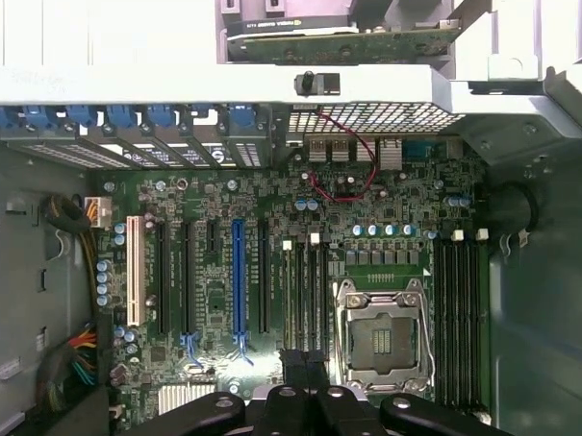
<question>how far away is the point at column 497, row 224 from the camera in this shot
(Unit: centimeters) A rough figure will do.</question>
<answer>31 centimeters.</answer>
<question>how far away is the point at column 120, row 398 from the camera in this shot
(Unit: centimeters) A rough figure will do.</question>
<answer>30 centimeters.</answer>
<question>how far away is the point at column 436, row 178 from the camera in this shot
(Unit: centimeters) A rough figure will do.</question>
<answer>32 centimeters.</answer>
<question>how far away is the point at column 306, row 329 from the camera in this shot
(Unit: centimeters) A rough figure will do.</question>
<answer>31 centimeters.</answer>
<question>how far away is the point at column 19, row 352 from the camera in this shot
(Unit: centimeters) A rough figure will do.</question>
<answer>22 centimeters.</answer>
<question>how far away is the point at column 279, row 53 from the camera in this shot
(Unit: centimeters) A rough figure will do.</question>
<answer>27 centimeters.</answer>
